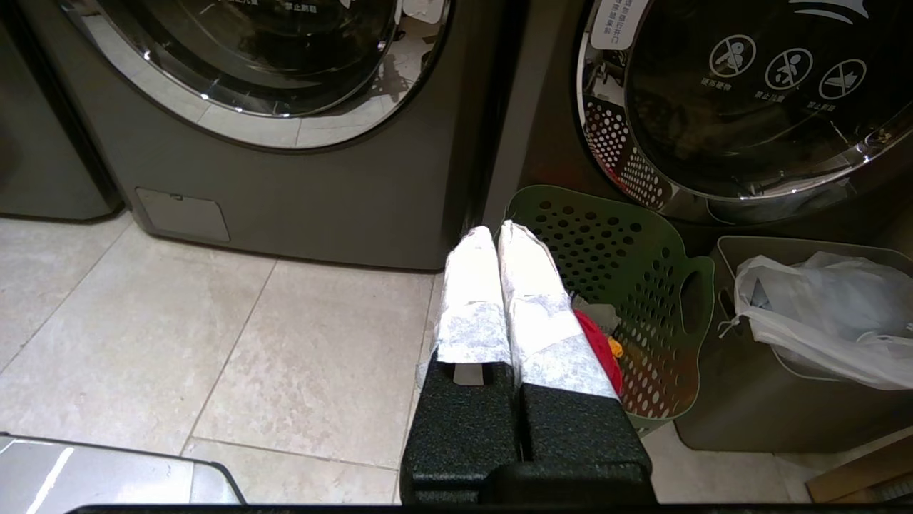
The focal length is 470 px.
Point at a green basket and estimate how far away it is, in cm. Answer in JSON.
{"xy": [628, 250], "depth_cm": 84.1}
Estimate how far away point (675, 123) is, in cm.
68.6
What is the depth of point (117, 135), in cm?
79.4
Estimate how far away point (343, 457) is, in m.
0.755
